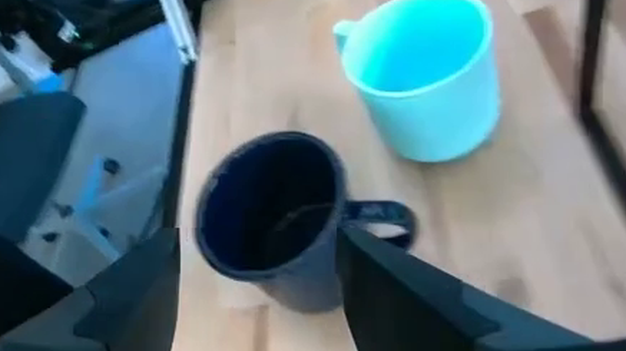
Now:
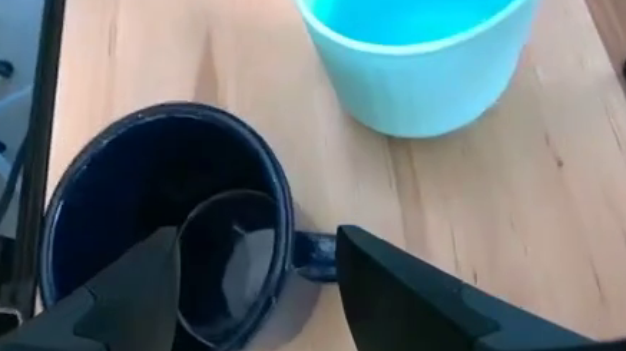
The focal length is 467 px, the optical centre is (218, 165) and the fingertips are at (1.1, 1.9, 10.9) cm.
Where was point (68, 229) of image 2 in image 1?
[207, 233]
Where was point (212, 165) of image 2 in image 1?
[301, 182]
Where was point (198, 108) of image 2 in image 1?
[297, 134]
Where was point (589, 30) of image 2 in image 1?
[552, 91]
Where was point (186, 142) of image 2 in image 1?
[286, 165]
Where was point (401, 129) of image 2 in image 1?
[425, 156]
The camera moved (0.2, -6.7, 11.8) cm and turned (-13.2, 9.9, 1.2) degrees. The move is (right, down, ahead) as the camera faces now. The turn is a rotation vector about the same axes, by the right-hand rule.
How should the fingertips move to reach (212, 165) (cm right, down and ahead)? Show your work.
Match in image 1: (301, 182)
Lens distortion: small
Without the rotation = (301, 182) rotated by (13.2, -9.9, -1.2) degrees = (219, 73)
Disparity in y = 73 - 165 = -92 px
Pixels from centre = 73 - 165 = -92 px
Depth = (focal length * move down - pixels from centre * move ahead) / disparity = (467 * (-6.7) - (-92) * 11.8) / (-92) = (-3128.9 - (-1085.6)) / (-92) = -2043.3 / (-92) = 22.2 cm
Right of the camera = (x - centre x) * depth / focal length = (212 - 218) * 22.2 / 467 = -0.3 cm
Down from the camera = (y - centre y) * depth / focal length = (165 - 165) * 22.2 / 467 = 0.0 cm
Offset = (right, down, depth) - fingertips = (-0.3, 0.0, 22.2) - (1.1, 1.9, 10.9) = (-1.4, -1.9, 11.3) cm
Would closing now pinch that exact spot? no
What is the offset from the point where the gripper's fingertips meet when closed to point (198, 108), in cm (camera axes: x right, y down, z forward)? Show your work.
Match in image 1: (297, 134)
Lens distortion: small
Without the rotation = (297, 134) rotated by (13.2, -9.9, -1.2) degrees = (215, 22)
Disparity in y = 22 - 108 = -86 px
Pixels from centre = 22 - 165 = -143 px
Depth = (focal length * move down - pixels from centre * move ahead) / disparity = (467 * (-6.7) - (-143) * 11.8) / (-86) = (-3128.9 - (-1687.4)) / (-86) = -1441.5 / (-86) = 16.8 cm
Right of the camera = (x - centre x) * depth / focal length = (198 - 218) * 16.8 / 467 = -0.7 cm
Down from the camera = (y - centre y) * depth / focal length = (108 - 165) * 16.8 / 467 = -2.1 cm
Offset = (right, down, depth) - fingertips = (-0.7, -2.1, 16.8) - (1.1, 1.9, 10.9) = (-1.8, -4.0, 5.9) cm
Would closing now pinch that exact spot? no
